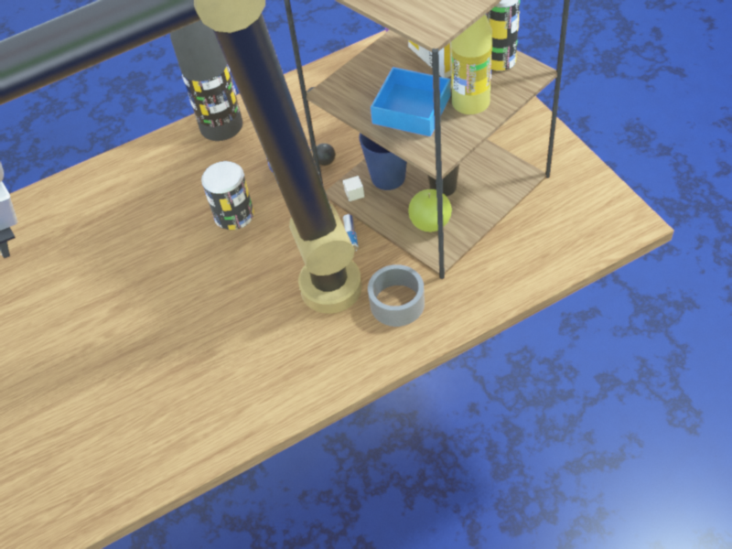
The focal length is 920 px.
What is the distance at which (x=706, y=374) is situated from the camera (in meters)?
2.320

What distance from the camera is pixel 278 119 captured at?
120.5 cm

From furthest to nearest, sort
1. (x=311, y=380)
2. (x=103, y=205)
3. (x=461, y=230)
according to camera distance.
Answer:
(x=103, y=205)
(x=461, y=230)
(x=311, y=380)

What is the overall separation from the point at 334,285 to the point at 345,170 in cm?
30.6

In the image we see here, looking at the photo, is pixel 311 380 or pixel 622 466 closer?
pixel 311 380

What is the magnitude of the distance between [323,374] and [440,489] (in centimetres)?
83.6

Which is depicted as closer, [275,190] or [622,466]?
[275,190]

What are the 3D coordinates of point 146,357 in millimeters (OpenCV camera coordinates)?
(-364, 137, 1530)

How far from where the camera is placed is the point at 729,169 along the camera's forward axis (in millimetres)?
2710

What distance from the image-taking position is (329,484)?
2.230m

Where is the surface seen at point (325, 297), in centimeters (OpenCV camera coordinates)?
(-6.8, 3.9, 152.8)

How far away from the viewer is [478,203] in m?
1.656

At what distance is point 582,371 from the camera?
2356 millimetres

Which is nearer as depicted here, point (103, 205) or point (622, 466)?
point (103, 205)

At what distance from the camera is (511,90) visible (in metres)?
1.472

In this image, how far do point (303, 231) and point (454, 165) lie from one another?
9.86 inches

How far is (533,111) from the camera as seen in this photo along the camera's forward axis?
1792 mm

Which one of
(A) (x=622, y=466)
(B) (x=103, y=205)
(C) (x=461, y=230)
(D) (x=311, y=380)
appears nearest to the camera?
(D) (x=311, y=380)

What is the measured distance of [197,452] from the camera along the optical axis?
1.418 meters

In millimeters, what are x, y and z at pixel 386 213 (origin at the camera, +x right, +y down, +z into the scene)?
(37, -110, 1660)

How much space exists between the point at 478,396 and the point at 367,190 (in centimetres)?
84.0

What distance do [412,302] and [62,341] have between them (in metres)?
0.597

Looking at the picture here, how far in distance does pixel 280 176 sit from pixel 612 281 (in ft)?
4.775
